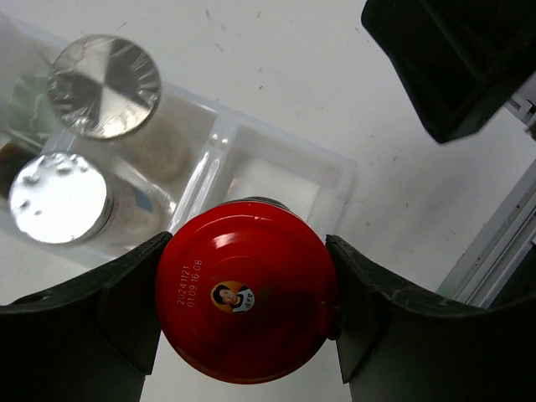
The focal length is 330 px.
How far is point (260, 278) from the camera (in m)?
0.105
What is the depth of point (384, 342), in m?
0.078
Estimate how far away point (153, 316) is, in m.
0.122
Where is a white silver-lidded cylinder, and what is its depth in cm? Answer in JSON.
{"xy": [64, 203], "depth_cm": 19.7}
